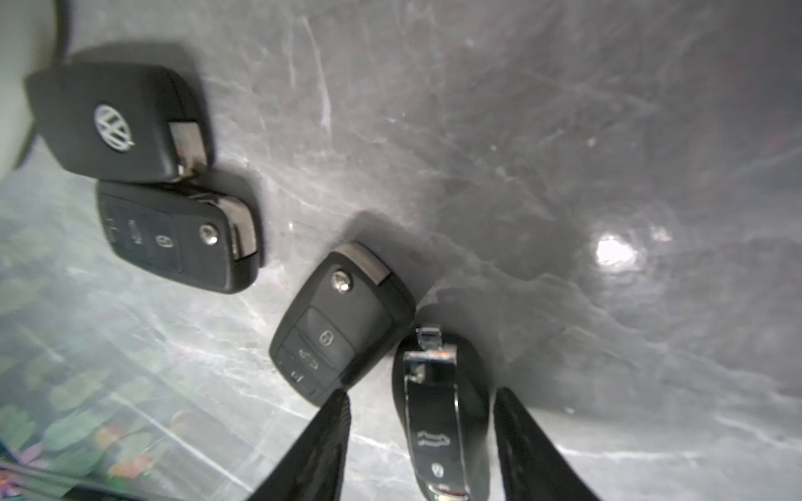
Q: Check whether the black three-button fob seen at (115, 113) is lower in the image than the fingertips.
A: no
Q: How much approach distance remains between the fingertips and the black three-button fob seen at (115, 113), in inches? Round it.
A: 1
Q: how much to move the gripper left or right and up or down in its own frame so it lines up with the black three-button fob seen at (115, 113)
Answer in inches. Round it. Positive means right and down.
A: [-4, -3]
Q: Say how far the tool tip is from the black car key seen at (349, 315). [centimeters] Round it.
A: 4
